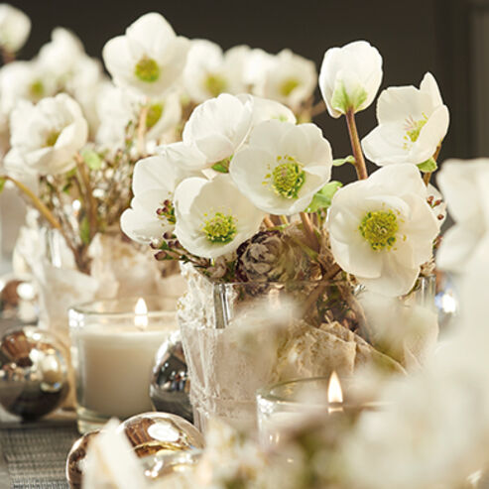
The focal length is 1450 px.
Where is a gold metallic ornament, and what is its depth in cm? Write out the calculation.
Position in the image: (161, 433)
Edges: (119, 428), (202, 437)
Span in pixels = √((202 − 119)² + (437 − 428)²) = 83 px
True span ≈ 4.6 cm
Depth = focal length × true span / span in pixels = 1450 × 4.6 / 83 = 80.4 cm
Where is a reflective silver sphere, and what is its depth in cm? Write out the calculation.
Position in the image: (172, 380)
Edges: (170, 336), (174, 414)
Span in pixels = √((174 − 170)² + (414 − 336)²) = 78 px
True span ≈ 5.1 cm
Depth = focal length × true span / span in pixels = 1450 × 5.1 / 78 = 94.8 cm
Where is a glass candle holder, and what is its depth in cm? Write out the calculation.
Position in the image: (116, 355)
Edges: (86, 431), (138, 298)
Span in pixels = √((138 − 86)² + (431 − 298)²) = 143 px
True span ≈ 10.3 cm
Depth = focal length × true span / span in pixels = 1450 × 10.3 / 143 = 104.4 cm
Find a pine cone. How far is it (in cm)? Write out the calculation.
Position in the image: (273, 259)
Edges: (237, 255), (315, 264)
Span in pixels = √((315 − 237)² + (264 − 255)²) = 79 px
True span ≈ 4.3 cm
Depth = focal length × true span / span in pixels = 1450 × 4.3 / 79 = 78.9 cm
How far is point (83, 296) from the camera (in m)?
1.143
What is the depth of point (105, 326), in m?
1.040
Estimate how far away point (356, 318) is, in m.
0.786
